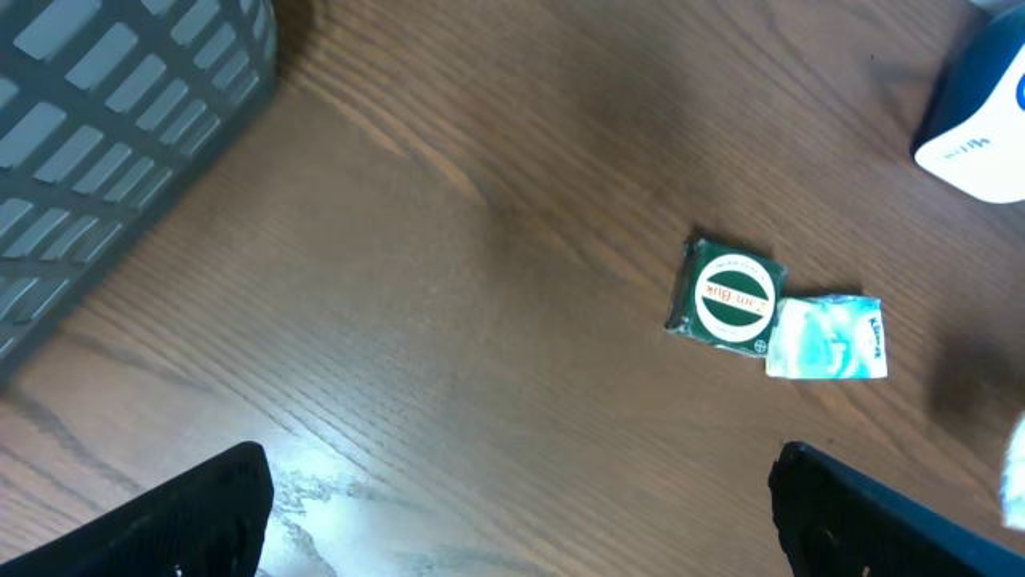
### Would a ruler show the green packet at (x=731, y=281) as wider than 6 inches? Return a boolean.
False

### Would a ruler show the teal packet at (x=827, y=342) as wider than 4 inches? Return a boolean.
False

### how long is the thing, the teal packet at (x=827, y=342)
Roughly 3.0 inches.

